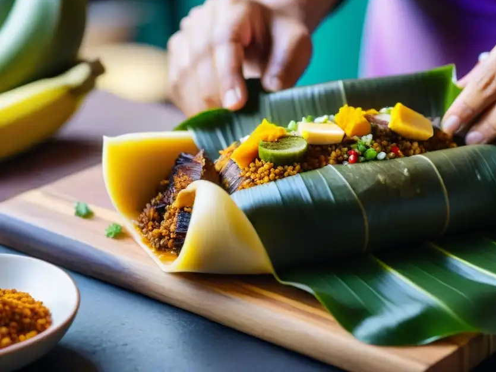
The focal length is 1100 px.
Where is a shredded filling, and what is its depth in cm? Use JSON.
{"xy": [258, 172], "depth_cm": 75.5}
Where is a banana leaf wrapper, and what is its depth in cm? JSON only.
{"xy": [366, 218], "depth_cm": 73.0}
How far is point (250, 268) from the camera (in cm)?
70.6
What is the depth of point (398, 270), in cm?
71.8
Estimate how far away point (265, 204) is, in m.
0.722
